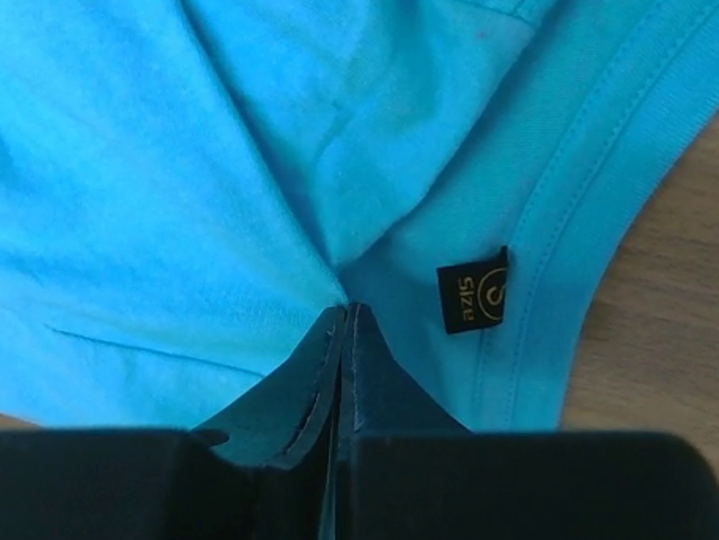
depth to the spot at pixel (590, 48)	5.1 inches
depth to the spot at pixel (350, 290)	6.5 inches
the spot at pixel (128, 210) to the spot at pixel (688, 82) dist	5.6 inches
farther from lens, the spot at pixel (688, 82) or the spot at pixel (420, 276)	the spot at pixel (420, 276)
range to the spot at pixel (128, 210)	6.8 inches
